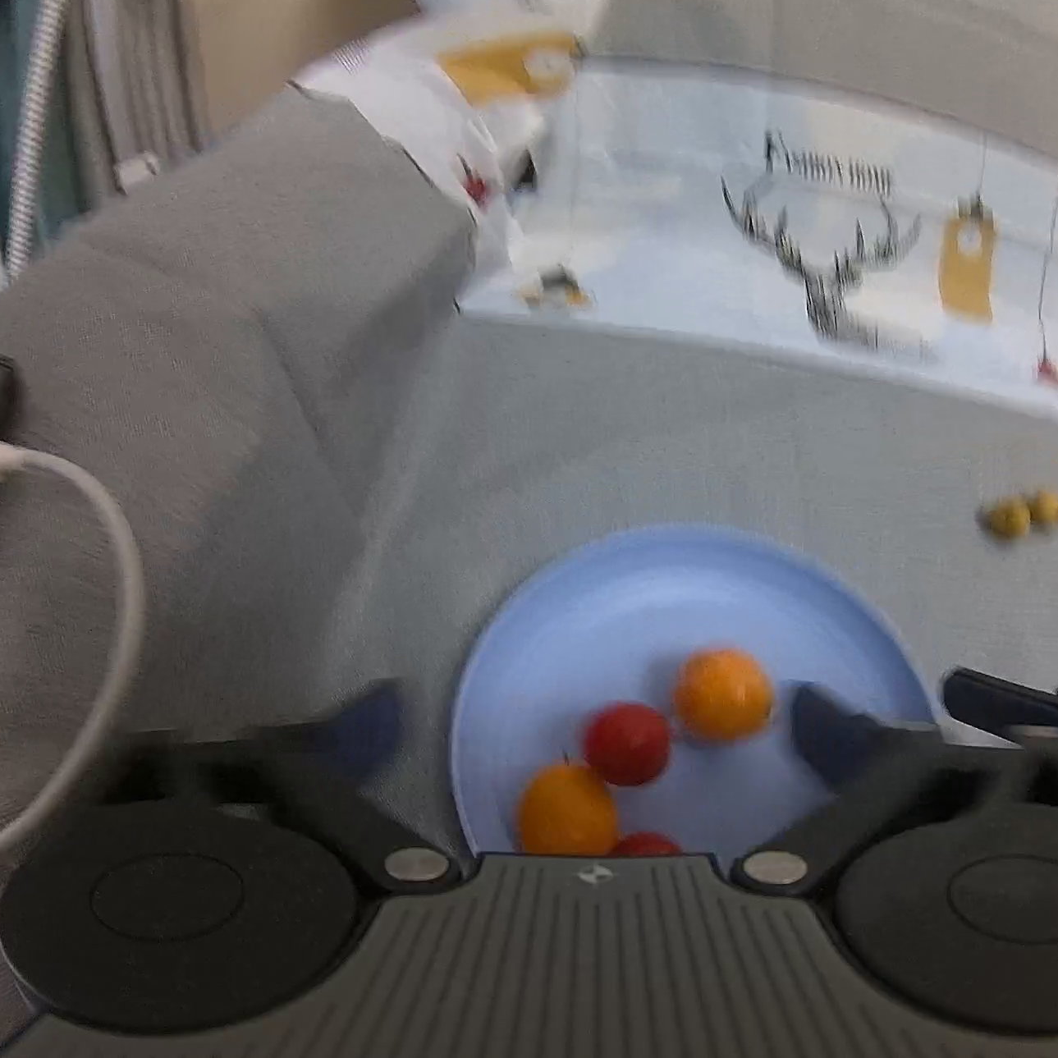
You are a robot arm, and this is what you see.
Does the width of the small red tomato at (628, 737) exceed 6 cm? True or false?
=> False.
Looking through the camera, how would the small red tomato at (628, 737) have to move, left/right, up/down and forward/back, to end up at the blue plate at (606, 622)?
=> Left 0.7 cm / up 3.0 cm / forward 6.4 cm.
